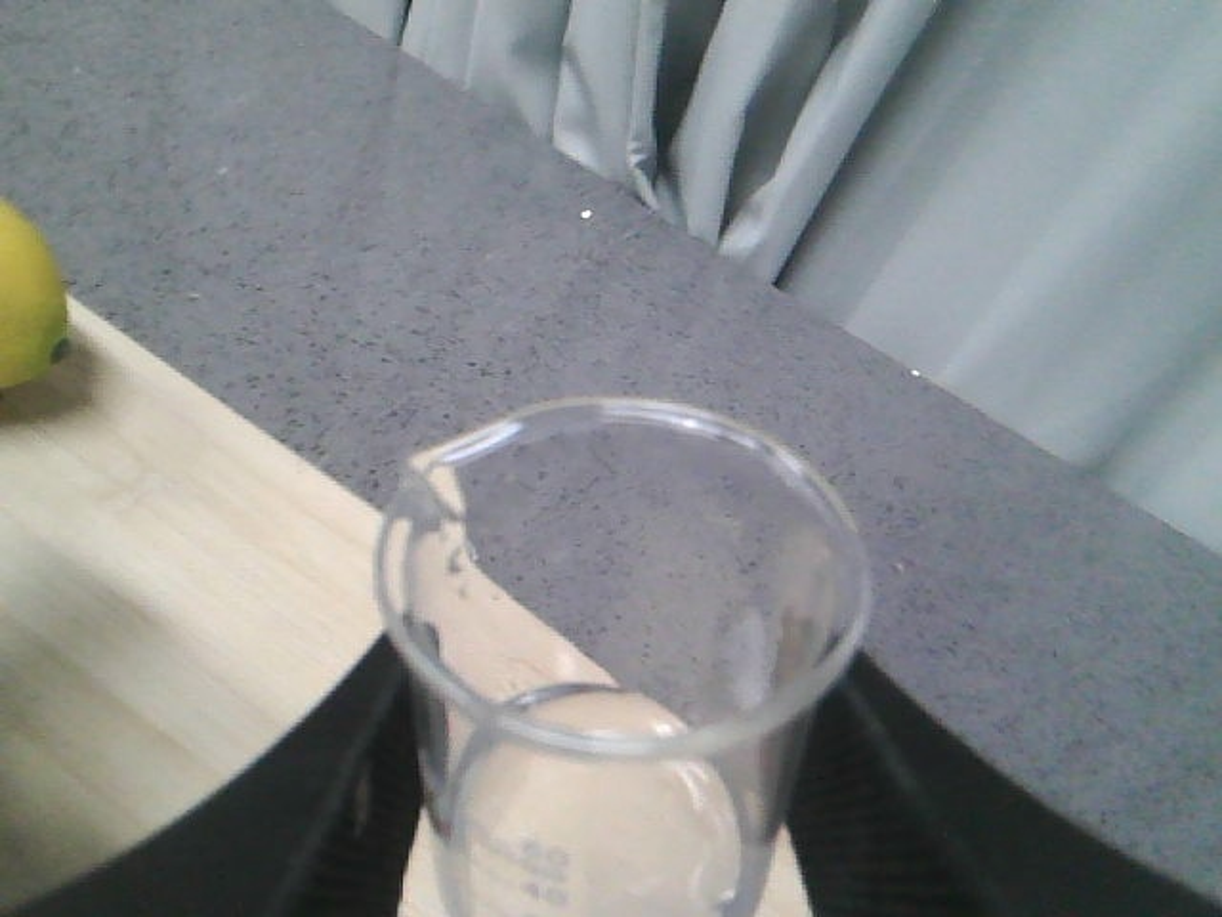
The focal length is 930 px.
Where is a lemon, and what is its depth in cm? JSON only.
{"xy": [31, 285], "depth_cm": 27.3}
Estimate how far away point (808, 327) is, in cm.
54.4
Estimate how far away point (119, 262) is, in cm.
38.0
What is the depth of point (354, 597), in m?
0.29
